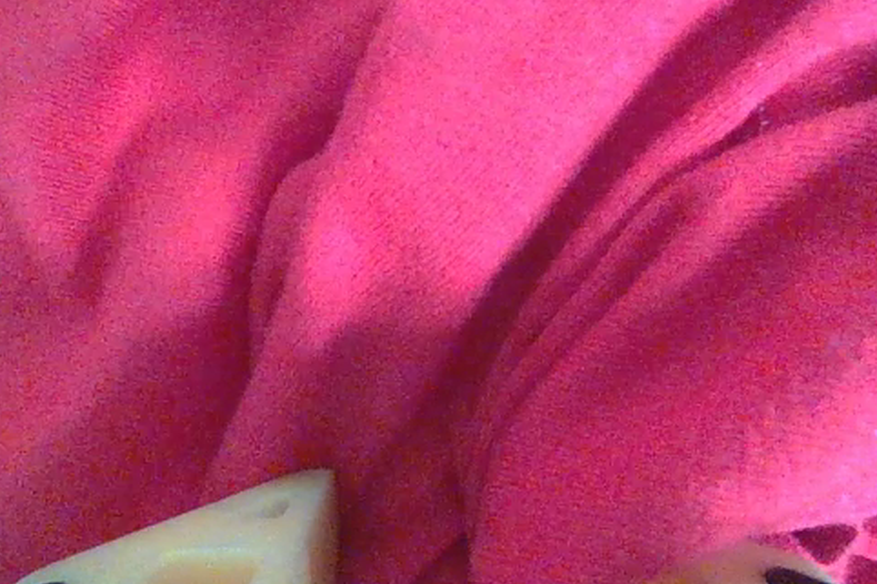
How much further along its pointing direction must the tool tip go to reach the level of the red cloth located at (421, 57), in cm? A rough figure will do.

1

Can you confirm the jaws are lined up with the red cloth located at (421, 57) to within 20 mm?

no

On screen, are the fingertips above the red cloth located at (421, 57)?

no

